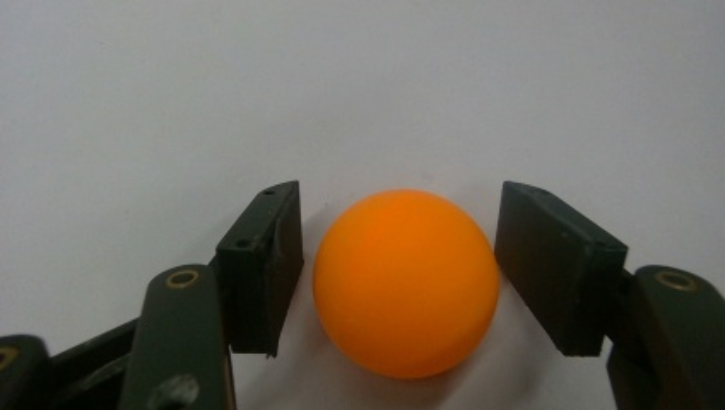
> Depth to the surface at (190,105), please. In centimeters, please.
Approximately 13.8 centimeters.
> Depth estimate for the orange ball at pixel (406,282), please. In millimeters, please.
It's roughly 70 millimeters from the lens.
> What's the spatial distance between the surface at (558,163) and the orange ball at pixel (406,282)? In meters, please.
0.084 meters
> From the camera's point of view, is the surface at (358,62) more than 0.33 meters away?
no
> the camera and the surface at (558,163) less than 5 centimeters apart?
no
